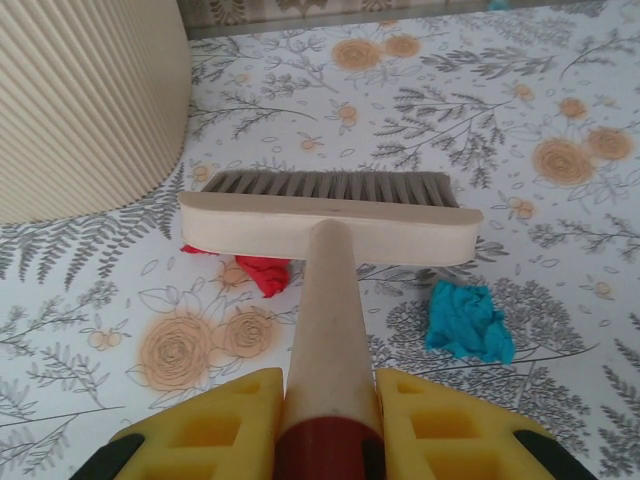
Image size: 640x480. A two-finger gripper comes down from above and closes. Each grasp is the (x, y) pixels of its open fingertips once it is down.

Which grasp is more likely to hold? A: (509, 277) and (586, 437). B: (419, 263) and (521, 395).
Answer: B

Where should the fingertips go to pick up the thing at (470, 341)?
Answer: [[416, 276], [515, 383]]

